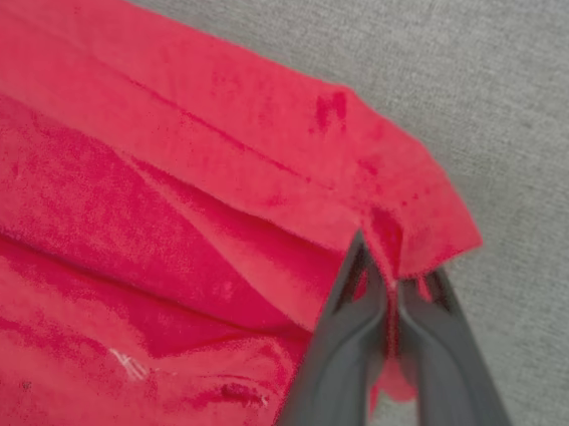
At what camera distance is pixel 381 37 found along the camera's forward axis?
17.0 cm

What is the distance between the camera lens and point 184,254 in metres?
0.185

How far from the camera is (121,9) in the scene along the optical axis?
0.623ft

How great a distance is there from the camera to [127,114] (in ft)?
0.611

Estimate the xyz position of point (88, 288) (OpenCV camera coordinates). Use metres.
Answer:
(-0.069, 0.027, 0.193)

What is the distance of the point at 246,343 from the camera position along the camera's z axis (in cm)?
17.4

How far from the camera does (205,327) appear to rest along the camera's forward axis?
18.2 cm

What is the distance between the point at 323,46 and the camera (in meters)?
0.174

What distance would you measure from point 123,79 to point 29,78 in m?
0.035

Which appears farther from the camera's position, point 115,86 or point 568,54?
point 115,86

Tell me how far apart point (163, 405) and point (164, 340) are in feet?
0.082

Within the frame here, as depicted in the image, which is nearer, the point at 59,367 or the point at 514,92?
the point at 514,92

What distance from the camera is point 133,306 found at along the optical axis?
18.8 centimetres

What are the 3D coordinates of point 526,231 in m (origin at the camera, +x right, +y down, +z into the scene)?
(0.082, 0.006, 0.156)

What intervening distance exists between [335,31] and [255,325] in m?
0.107

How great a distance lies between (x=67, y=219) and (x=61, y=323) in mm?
38

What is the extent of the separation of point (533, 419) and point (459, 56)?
0.129 meters

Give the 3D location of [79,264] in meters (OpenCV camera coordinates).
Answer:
(-0.074, 0.019, 0.198)

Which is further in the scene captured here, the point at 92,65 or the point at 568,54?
the point at 92,65

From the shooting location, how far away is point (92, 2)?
0.192 metres

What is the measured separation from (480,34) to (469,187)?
0.054 m
